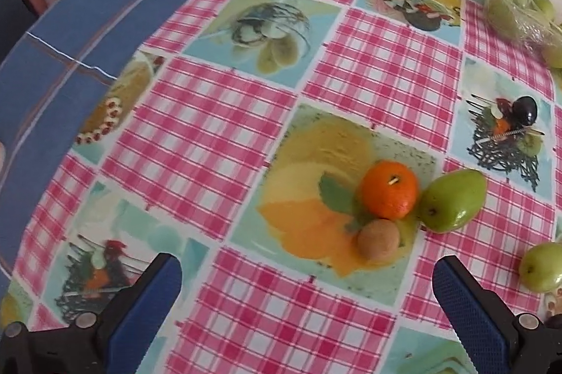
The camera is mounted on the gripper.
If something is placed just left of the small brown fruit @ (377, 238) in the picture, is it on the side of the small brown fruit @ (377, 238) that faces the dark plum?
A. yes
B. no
B
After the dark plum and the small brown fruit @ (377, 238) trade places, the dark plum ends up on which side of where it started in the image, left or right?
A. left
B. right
A
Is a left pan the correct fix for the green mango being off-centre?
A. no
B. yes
A
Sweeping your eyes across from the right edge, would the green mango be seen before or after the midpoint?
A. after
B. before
B
